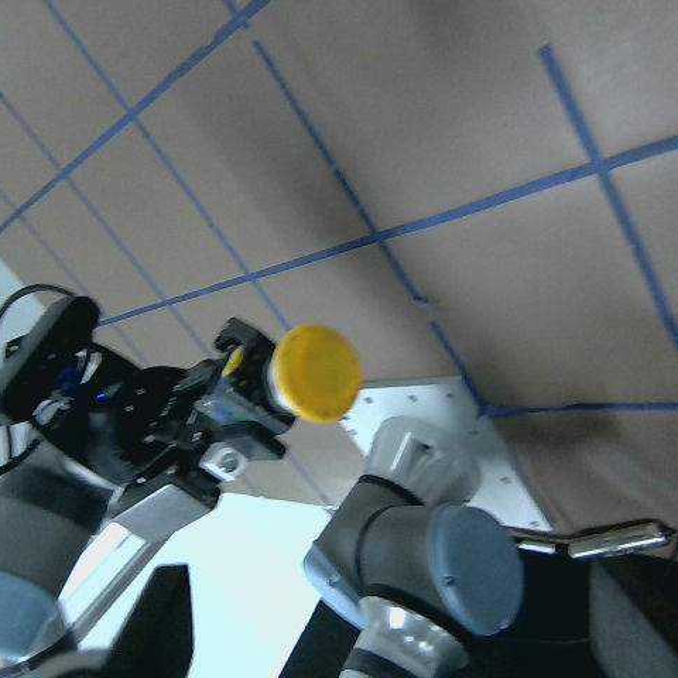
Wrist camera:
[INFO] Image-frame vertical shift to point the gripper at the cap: Up.
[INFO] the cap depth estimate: 344 mm.
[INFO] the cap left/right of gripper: Left.
